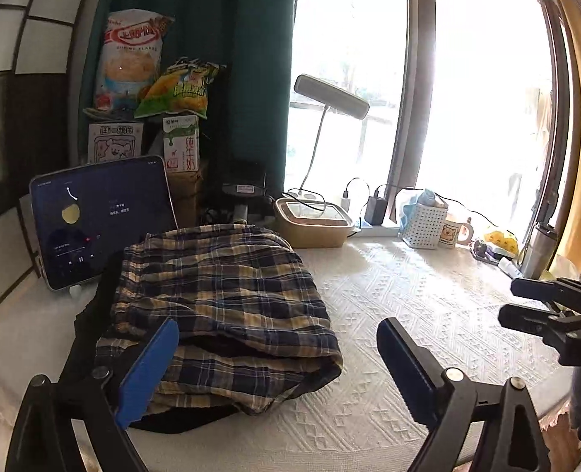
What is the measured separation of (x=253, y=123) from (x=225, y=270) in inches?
13.70

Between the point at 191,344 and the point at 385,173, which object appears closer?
the point at 191,344

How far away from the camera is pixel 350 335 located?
312mm

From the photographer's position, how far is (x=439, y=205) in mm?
553

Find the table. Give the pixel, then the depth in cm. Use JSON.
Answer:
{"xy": [404, 306], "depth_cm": 38.0}

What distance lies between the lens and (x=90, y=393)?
4.6cm

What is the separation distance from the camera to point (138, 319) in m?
0.196

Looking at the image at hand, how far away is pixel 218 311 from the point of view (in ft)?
0.736

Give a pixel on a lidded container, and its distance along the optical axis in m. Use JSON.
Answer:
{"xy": [313, 223], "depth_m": 0.512}

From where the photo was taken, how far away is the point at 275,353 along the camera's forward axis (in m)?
0.202

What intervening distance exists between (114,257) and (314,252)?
368mm

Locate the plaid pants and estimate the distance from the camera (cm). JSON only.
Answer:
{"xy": [222, 306], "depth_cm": 24.0}

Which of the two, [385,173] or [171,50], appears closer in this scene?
[171,50]

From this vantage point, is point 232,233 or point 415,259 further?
point 415,259

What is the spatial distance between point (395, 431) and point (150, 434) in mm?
233

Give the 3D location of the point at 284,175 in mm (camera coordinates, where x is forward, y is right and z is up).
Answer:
(584, -13, 142)

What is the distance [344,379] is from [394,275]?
276mm

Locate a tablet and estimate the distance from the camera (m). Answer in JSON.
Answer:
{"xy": [104, 219], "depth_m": 0.312}

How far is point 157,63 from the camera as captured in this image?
42.1 centimetres

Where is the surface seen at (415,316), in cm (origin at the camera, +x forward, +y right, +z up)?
(35.8, 20.1, -12.6)

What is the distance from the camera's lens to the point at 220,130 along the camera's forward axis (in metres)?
0.509
